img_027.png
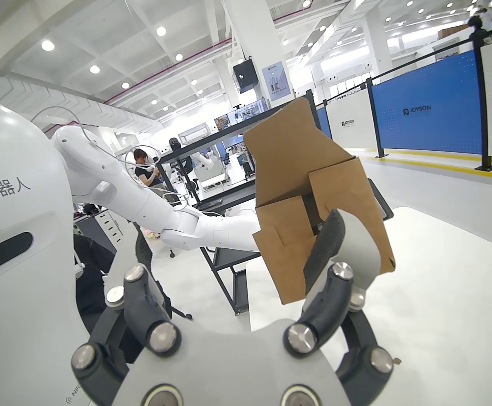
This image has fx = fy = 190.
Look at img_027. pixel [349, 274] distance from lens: 7.1 centimetres
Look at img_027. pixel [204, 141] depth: 85.1 centimetres
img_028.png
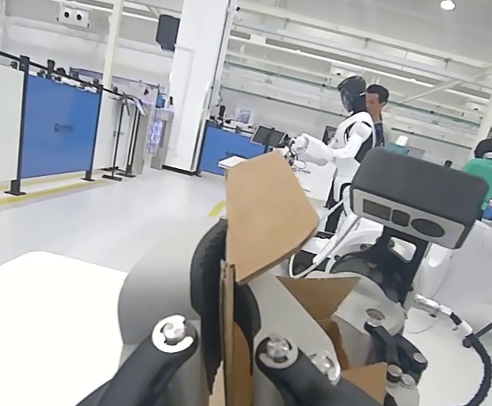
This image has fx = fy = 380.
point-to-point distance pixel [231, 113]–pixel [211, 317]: 661.0 centimetres
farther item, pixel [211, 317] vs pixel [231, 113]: pixel [231, 113]
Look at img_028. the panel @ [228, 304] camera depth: 10.6 centimetres
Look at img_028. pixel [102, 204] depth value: 370.0 centimetres
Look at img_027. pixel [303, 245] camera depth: 13.9 centimetres
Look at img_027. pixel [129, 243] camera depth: 10.0 centimetres
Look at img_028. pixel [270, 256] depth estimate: 10.8 centimetres
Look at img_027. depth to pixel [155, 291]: 8.1 centimetres
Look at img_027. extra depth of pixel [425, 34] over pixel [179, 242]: 312.6 centimetres
